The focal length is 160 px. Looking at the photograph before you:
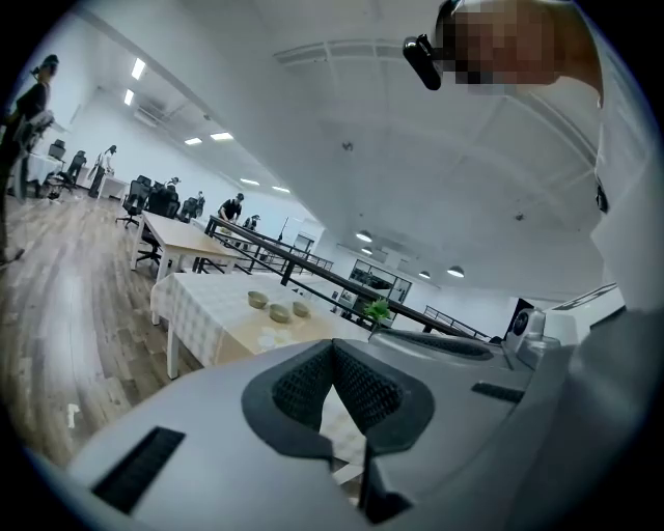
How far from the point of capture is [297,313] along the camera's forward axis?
0.988m

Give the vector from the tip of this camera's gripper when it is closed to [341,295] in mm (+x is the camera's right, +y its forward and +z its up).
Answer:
(502, 7136, -1425)

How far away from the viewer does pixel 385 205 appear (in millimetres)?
3789

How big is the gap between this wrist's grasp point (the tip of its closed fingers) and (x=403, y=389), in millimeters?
58

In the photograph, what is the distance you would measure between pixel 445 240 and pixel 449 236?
24.4 cm

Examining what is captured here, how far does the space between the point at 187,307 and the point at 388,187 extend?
3647 millimetres

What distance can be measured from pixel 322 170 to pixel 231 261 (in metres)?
2.786

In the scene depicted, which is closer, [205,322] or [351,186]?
[205,322]

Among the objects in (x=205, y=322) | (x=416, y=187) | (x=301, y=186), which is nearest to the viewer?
(x=205, y=322)

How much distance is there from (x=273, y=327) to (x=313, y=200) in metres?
3.640

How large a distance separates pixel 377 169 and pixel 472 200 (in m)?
1.872

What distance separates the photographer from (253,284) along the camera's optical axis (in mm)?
1189

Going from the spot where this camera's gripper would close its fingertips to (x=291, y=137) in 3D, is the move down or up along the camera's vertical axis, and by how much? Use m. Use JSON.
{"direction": "up", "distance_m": 2.170}

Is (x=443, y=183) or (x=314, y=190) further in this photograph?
(x=314, y=190)

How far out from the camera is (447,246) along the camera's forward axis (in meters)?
3.882

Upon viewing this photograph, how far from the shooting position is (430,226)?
358.5cm

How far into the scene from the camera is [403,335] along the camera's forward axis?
123 mm

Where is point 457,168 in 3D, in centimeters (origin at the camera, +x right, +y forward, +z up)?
(191.0, 177.6, 144.6)

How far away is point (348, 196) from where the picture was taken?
13.546ft

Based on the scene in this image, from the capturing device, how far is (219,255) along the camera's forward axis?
140.2 centimetres

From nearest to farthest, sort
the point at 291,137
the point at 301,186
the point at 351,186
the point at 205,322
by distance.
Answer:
1. the point at 205,322
2. the point at 291,137
3. the point at 301,186
4. the point at 351,186

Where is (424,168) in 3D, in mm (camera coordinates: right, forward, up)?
(1564, 2147, 1589)

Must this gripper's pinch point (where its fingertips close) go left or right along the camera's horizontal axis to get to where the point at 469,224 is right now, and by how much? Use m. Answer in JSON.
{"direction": "right", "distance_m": 2.952}

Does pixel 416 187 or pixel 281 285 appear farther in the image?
pixel 416 187

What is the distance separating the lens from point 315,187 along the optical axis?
11.404 ft

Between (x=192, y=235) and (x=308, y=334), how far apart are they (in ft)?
5.807

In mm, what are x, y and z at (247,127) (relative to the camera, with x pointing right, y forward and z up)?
(-1157, 1604, 1899)
